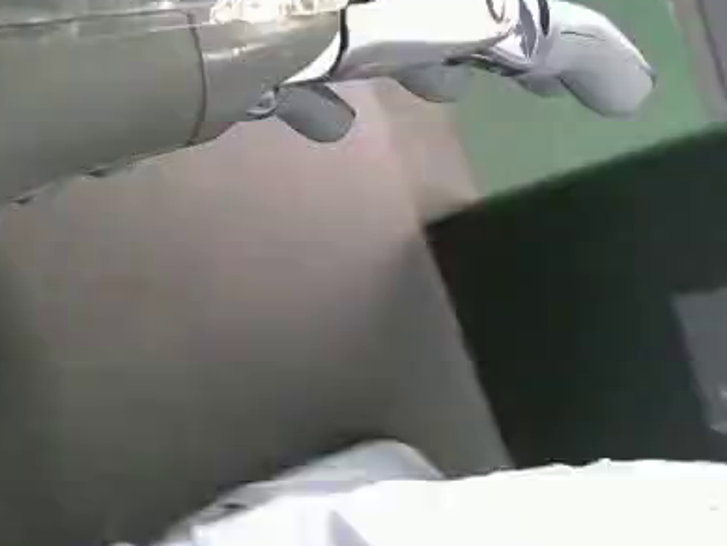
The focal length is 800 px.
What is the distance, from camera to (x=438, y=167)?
323mm

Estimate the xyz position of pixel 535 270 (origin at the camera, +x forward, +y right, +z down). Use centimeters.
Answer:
(27.8, 6.1, -0.1)

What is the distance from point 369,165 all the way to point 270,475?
11.6 cm

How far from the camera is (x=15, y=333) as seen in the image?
0.636 feet

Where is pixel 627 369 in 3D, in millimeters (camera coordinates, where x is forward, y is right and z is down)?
(265, 90, 33)

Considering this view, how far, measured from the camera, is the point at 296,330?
0.257m

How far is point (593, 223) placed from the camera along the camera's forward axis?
258 millimetres

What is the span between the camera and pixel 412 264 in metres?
0.301

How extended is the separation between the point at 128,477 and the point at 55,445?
0.070 feet

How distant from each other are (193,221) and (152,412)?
55 mm

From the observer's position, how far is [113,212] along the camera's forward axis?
0.710ft

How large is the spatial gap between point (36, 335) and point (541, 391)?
0.571ft

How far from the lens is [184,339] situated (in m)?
0.227

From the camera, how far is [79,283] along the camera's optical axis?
20.7 centimetres

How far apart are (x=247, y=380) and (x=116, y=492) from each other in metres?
0.050

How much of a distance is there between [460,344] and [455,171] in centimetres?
7.3

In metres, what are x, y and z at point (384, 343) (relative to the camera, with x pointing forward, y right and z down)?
(0.284, 0.008, 0.025)

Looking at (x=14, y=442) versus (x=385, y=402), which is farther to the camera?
(x=385, y=402)

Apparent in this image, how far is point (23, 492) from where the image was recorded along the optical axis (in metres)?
0.190

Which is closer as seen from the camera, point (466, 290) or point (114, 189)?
point (114, 189)
